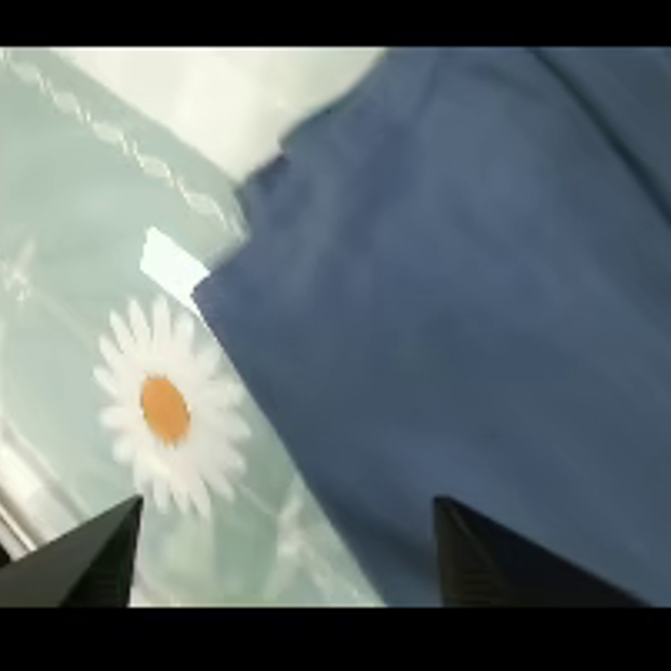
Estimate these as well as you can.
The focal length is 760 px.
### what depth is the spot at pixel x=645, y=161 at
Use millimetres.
216 millimetres.

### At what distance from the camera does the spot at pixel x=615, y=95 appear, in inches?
9 inches.

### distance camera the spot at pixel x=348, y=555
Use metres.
0.34 metres.

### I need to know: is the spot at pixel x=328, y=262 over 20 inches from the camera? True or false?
False.

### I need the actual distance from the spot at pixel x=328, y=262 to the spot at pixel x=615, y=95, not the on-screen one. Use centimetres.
12 centimetres.

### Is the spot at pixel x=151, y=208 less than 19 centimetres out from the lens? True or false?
False.

